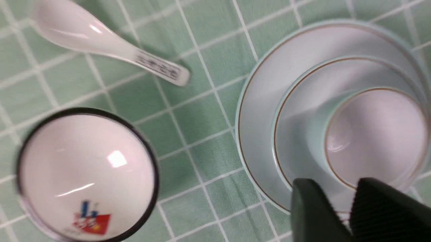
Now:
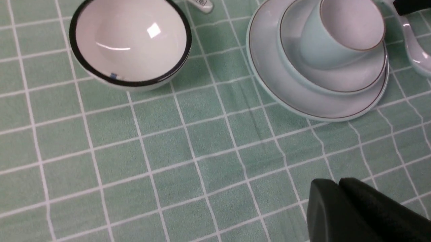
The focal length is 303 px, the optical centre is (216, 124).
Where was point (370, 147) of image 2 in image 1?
hidden
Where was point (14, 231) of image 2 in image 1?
out of view
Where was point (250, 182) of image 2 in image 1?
out of view
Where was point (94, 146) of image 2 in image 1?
out of view
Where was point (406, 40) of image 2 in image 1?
out of view
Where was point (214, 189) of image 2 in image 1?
out of view
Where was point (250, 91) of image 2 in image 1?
[246, 185]
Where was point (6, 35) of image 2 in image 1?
out of view
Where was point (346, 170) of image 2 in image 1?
out of view
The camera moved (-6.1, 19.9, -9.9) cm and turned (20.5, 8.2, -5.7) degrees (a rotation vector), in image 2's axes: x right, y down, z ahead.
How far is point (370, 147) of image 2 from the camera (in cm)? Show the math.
Match in image 1: hidden, so can't triangulate
Depth by eye ≈ 36.5 cm
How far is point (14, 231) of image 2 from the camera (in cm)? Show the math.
Match in image 1: out of view, so can't triangulate
Depth by eye ≈ 27.3 cm
